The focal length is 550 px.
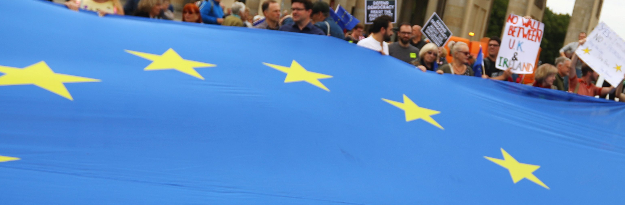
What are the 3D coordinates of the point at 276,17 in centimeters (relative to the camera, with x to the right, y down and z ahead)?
(-45, -114, 744)

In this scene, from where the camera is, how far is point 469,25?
32423 millimetres

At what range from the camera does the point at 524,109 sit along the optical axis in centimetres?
580

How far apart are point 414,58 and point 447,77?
5.08 ft

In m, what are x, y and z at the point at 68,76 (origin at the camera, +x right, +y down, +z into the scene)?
(-1.60, -0.19, 4.04)

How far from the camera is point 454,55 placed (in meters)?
7.35

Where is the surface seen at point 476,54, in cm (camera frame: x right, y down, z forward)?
(401, -116, 1287)

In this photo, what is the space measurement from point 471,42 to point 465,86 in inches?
387

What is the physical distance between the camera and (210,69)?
183 inches

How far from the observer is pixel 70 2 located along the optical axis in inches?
222

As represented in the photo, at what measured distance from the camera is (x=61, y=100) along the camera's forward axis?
3.73 m

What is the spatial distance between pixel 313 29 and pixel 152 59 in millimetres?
2833

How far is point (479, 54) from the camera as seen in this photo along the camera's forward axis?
37.7 feet

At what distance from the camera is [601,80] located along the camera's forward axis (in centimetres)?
1229

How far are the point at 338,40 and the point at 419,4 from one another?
168 feet

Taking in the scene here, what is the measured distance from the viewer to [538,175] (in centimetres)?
454

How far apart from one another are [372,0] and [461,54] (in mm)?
4128

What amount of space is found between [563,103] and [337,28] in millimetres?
3540
